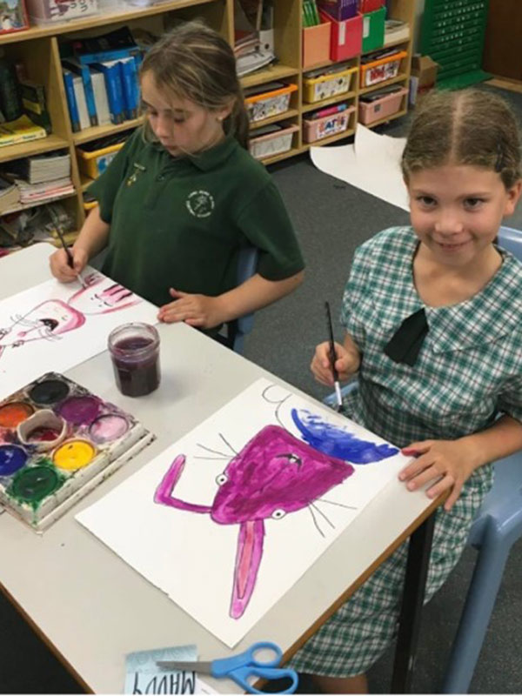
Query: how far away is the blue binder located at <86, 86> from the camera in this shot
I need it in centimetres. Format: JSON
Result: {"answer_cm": 385.1}
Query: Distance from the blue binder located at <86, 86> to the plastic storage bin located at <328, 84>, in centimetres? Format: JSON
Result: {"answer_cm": 123.4}
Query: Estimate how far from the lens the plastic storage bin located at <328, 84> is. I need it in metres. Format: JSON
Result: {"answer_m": 4.662}
